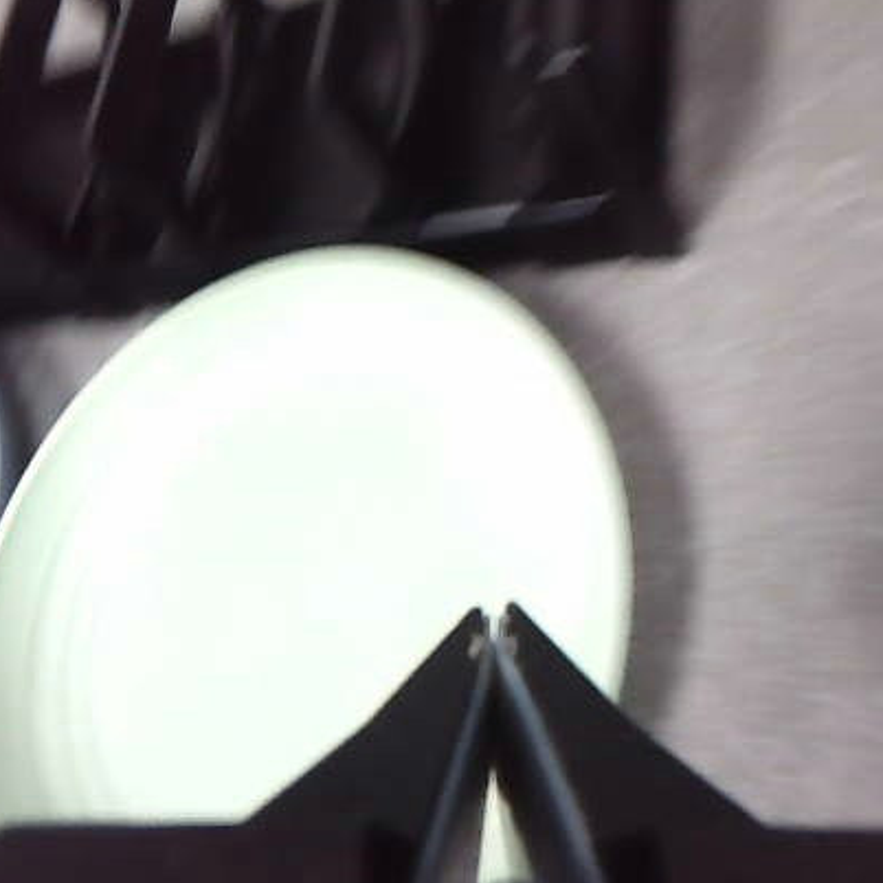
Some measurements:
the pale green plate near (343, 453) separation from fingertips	18 centimetres
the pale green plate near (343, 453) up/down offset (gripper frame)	down by 4 centimetres
